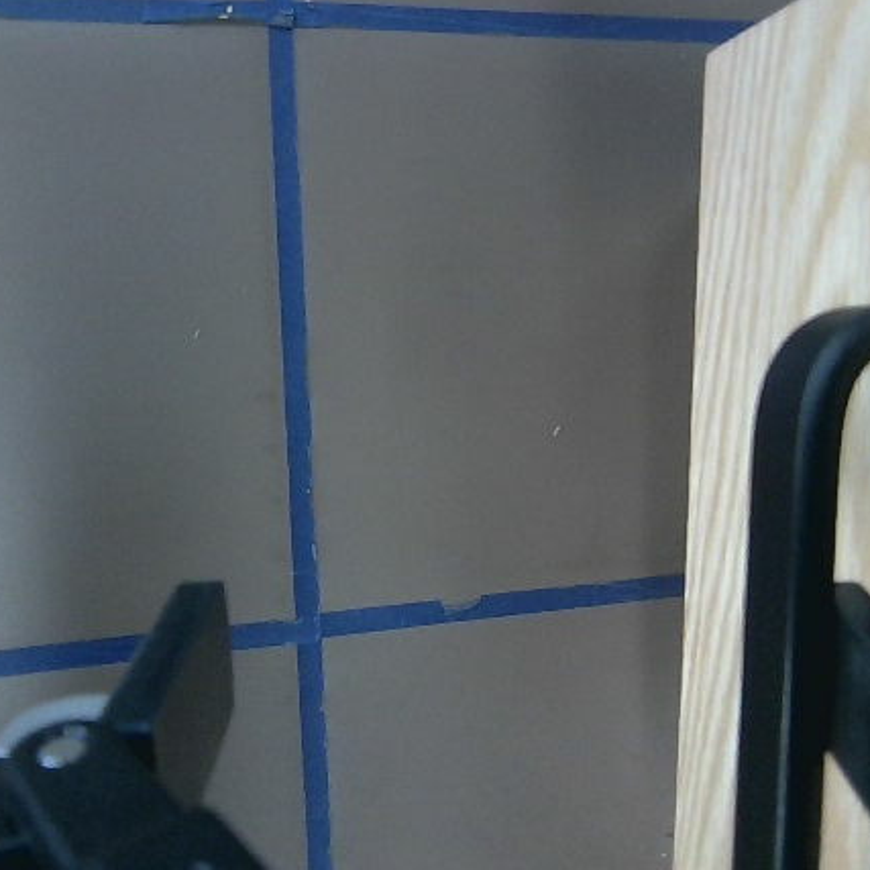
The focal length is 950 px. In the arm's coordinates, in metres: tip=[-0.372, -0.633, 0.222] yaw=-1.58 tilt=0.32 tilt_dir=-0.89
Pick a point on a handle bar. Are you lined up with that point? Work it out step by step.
Handle bar: pixel (795, 565)
Going straight down, the gripper lands at: (352, 475)
Gap right in the picture ≈ 0.032 m
Gap up in the picture ≈ 0.011 m, after correcting for the viewing angle (in raw pixels, the point is below the landing spot)
Picture right, in the arm's axes = (cos(yaw), sin(yaw)) = (cos(-1.58), sin(-1.58)) = (-0.009, -1.000)
Picture up, in the arm's axes = (-sin(yaw), cos(yaw)) = (1.000, -0.009)
Move = gap right × picture right + gap up × picture up = 0.032 × (-0.009, -1.000) + 0.011 × (1.000, -0.009) = (0.011, -0.032) m
New position = tip + move = (-0.372, -0.633) + (0.011, -0.032) = (-0.361, -0.665) m
Length of the move = √(0.011² + (-0.032)²) = 0.034 m
Lined up (within 0.02 m)? 0.034 ≥ 0.02, so no
